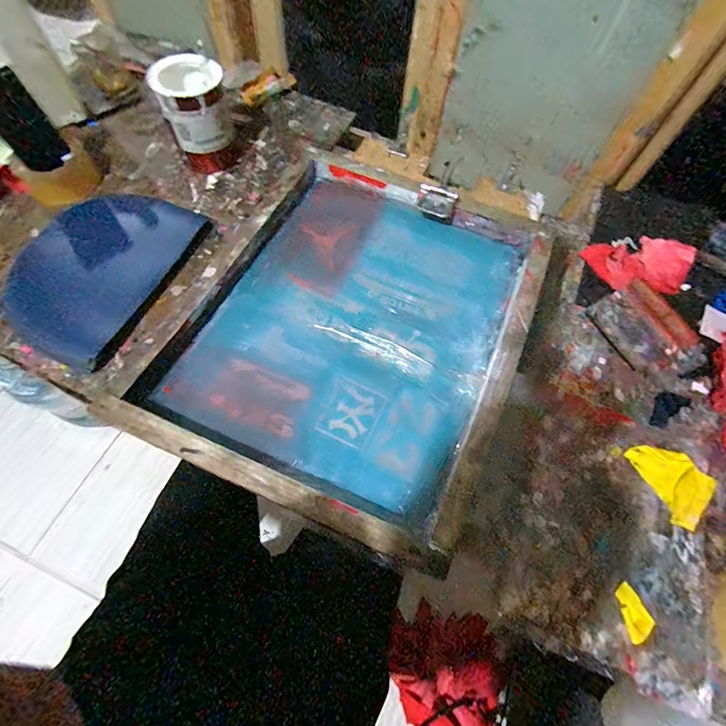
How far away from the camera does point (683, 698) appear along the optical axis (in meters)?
0.40

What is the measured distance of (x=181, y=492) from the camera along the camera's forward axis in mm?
563

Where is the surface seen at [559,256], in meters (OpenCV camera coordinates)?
(0.341, -0.185, 0.670)

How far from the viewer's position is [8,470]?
1.22m

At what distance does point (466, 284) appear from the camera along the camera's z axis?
622mm

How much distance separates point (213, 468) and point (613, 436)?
52.3 centimetres

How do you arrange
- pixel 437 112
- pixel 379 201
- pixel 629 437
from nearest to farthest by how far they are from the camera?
pixel 629 437, pixel 379 201, pixel 437 112

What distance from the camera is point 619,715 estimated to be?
23.05 inches

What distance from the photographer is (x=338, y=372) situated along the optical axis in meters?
0.54

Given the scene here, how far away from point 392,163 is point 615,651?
29.39 inches

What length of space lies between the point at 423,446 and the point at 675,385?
0.39 metres

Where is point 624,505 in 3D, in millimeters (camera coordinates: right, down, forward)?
(330, 179, 488)

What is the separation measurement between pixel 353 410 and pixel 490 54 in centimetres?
64.0

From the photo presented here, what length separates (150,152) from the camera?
73.7 cm

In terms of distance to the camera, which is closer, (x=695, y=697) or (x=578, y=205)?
(x=695, y=697)

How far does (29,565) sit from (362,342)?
43.97 inches

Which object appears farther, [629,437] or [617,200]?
[617,200]

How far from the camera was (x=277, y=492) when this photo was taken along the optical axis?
17.20 inches

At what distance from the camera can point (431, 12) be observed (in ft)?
2.21

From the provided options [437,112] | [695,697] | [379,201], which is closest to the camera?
[695,697]

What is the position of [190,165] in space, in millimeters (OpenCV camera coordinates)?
(-317, -363, 711)

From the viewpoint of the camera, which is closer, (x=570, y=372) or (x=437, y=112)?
(x=570, y=372)

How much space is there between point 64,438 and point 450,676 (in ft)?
4.17
